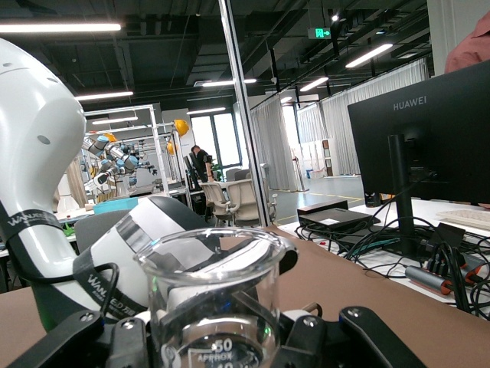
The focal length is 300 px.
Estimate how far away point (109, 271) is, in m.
0.260
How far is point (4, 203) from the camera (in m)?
0.331
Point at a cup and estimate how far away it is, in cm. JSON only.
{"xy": [213, 276], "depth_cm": 9.7}
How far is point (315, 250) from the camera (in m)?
0.942
